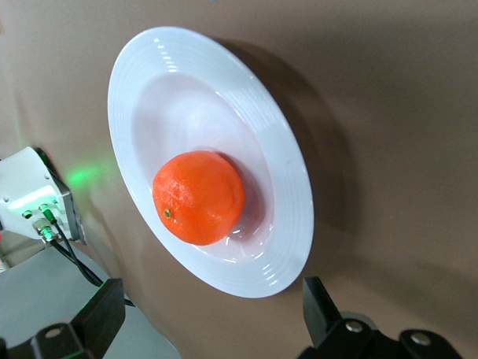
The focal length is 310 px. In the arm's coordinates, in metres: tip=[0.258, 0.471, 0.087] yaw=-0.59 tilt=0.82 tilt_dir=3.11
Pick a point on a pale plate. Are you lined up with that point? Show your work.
Pale plate: at (288, 185)
Where the gripper would land, going straight down: (279, 226)
Error right in the picture ≈ 0.005 m
Error up in the picture ≈ 0.037 m
Picture right, in the arm's axes = (cos(yaw), sin(yaw)) = (cos(-0.59), sin(-0.59)) = (0.831, -0.556)
Picture up, in the arm's axes = (-sin(yaw), cos(yaw)) = (0.556, 0.831)
Move = error right * picture right + error up * picture up = 0.005 * (0.831, -0.556) + 0.037 * (0.556, 0.831) = (0.025, 0.028) m
Target = tip + move = (0.258, 0.471) + (0.025, 0.028) = (0.283, 0.499) m
Distance to move = sqrt(0.025^2 + 0.028^2) = 0.038 m
Lined up (within 0.02 m)? 0.038 >= 0.02, so no
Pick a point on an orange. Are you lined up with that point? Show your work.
Orange: at (199, 196)
Where the gripper would land, going straight down: (279, 226)
Error right in the picture ≈ -0.055 m
Error up in the picture ≈ 0.011 m
Picture right, in the arm's axes = (cos(yaw), sin(yaw)) = (cos(-0.59), sin(-0.59)) = (0.831, -0.556)
Picture up, in the arm's axes = (-sin(yaw), cos(yaw)) = (0.556, 0.831)
Move = error right * picture right + error up * picture up = -0.055 * (0.831, -0.556) + 0.011 * (0.556, 0.831) = (-0.040, 0.040) m
Target = tip + move = (0.258, 0.471) + (-0.040, 0.040) = (0.218, 0.511) m
Distance to move = sqrt((-0.040)^2 + 0.040^2) = 0.057 m
Lined up (within 0.02 m)? 0.057 >= 0.02, so no
